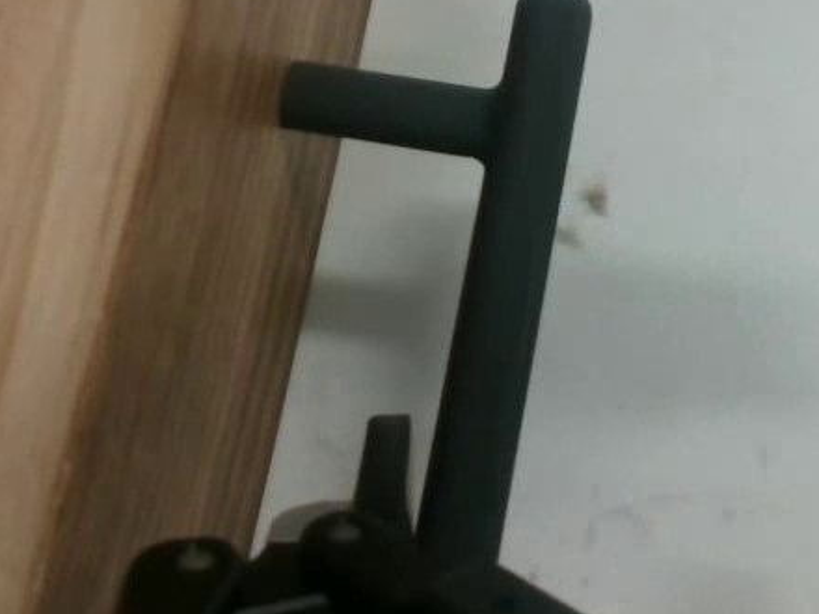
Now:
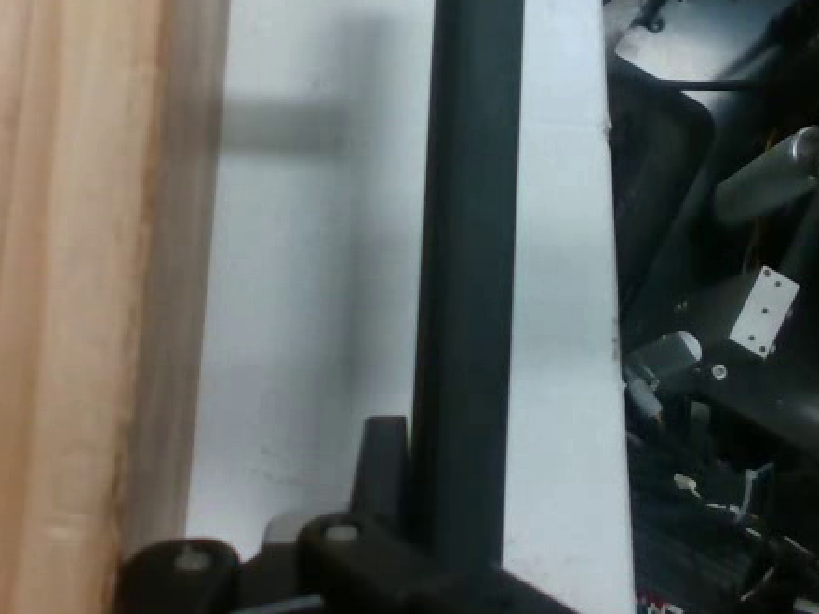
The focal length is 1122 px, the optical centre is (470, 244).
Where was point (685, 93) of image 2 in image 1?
out of view
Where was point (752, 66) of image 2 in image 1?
out of view
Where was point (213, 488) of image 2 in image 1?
out of view
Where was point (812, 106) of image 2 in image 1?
out of view
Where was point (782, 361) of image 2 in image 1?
out of view
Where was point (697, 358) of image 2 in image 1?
out of view
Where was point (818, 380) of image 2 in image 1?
out of view
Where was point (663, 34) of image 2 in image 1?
out of view
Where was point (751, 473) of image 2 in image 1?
out of view
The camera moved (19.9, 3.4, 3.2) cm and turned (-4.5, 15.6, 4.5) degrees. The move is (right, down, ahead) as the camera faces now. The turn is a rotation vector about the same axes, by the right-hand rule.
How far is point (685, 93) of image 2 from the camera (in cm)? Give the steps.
Same point in image 1: out of view, so can't triangulate
Estimated depth ≈ 78.6 cm
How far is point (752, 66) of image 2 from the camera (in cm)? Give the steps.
Same point in image 1: out of view, so can't triangulate
Estimated depth ≈ 80.0 cm
